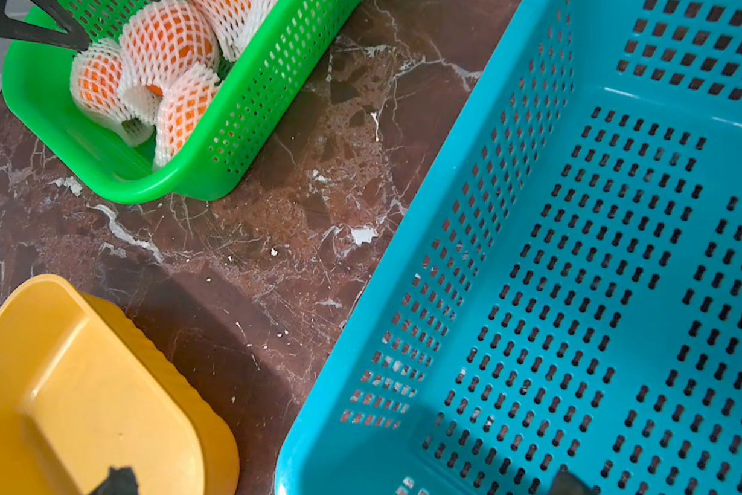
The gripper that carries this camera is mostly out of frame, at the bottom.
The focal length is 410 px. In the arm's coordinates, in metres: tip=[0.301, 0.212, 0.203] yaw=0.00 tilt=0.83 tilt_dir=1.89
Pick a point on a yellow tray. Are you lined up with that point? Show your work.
Yellow tray: at (64, 401)
Going straight down, the gripper lands at: (434, 430)
Error right in the picture ≈ -0.326 m
Error up in the picture ≈ 0.013 m
Picture right, in the arm's axes = (cos(yaw), sin(yaw)) = (cos(0.00), sin(0.00)) = (1.000, 0.000)
Picture up, in the arm's axes = (-sin(yaw), cos(yaw)) = (0.000, 1.000)
Move = error right · picture right + error up · picture up = -0.326 · (1.000, 0.000) + 0.013 · (0.000, 1.000) = (-0.326, 0.013) m
New position = tip + move = (0.301, 0.212) + (-0.326, 0.013) = (-0.025, 0.225) m
Distance to move = √((-0.326)² + 0.013²) = 0.326 m
Lined up (within 0.02 m)? 0.326 ≥ 0.02, so no
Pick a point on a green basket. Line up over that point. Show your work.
Green basket: at (44, 79)
Going straight down, the gripper lands at: (434, 430)
Error right in the picture ≈ -0.334 m
Error up in the picture ≈ 0.280 m
Picture right, in the arm's axes = (cos(yaw), sin(yaw)) = (cos(0.00), sin(0.00)) = (1.000, 0.000)
Picture up, in the arm's axes = (-sin(yaw), cos(yaw)) = (0.000, 1.000)
Move = error right · picture right + error up · picture up = -0.334 · (1.000, 0.000) + 0.280 · (0.000, 1.000) = (-0.334, 0.280) m
New position = tip + move = (0.301, 0.212) + (-0.334, 0.280) = (-0.033, 0.492) m
Distance to move = √((-0.334)² + 0.280²) = 0.436 m
Lined up to begin with (within 0.02 m)? 0.436 ≥ 0.02, so no
